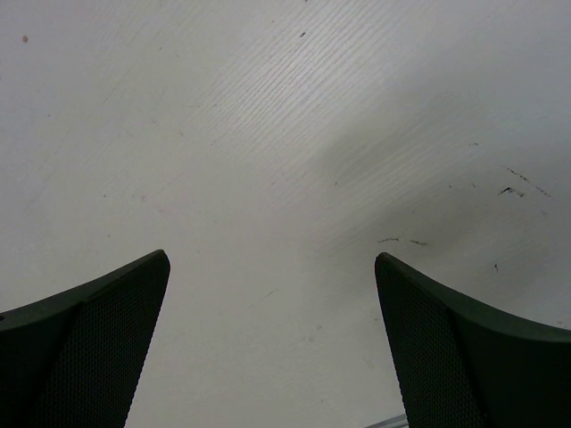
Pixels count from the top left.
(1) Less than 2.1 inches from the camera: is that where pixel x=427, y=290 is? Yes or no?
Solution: no
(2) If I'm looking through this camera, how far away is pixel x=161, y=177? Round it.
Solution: approx. 31 centimetres
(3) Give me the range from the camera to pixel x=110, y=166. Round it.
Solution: approx. 33 centimetres
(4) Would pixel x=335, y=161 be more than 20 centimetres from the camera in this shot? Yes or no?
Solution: yes
